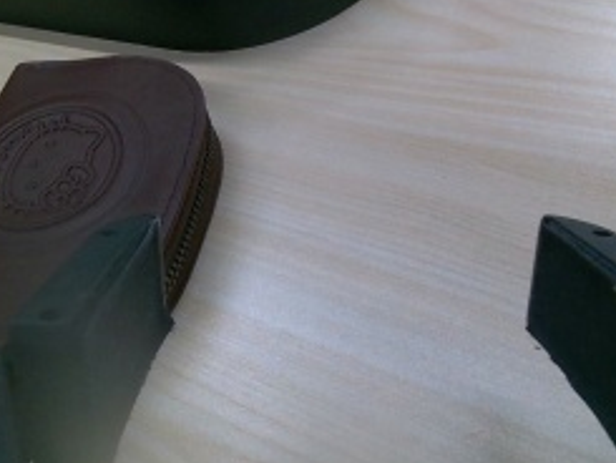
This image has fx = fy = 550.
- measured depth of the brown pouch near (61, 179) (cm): 16.6
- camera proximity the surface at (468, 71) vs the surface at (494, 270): surface at (494, 270)
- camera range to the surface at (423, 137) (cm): 18.7
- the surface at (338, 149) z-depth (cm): 19.1
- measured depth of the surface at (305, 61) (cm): 21.6
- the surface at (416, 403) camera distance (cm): 14.3
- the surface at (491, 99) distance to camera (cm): 19.1
